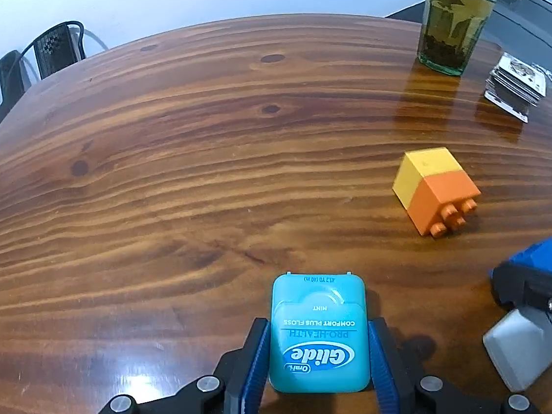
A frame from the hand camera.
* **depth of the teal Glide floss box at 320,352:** 10.8 cm.
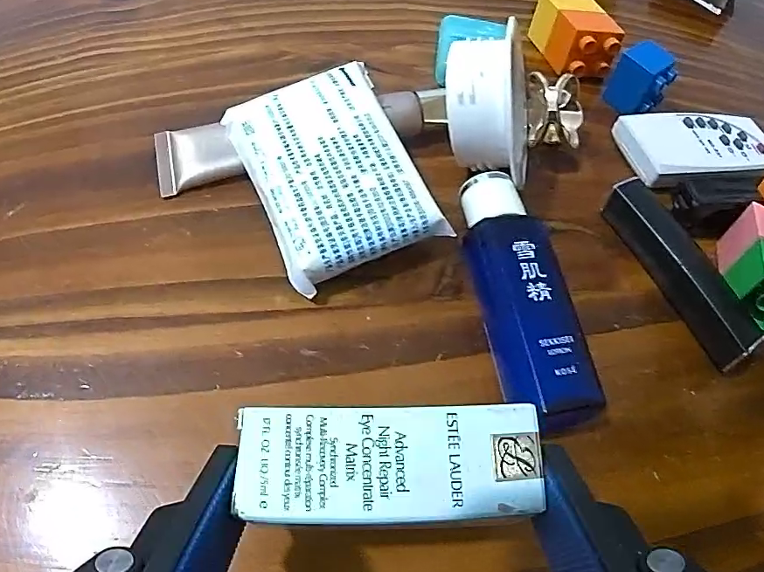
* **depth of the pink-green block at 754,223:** 17.2 cm.
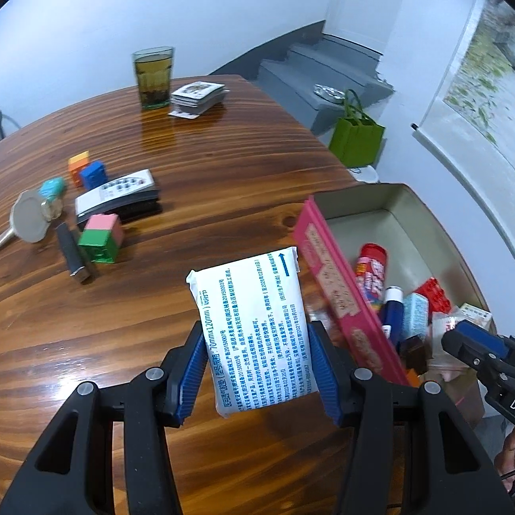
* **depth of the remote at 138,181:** 26.1 cm.
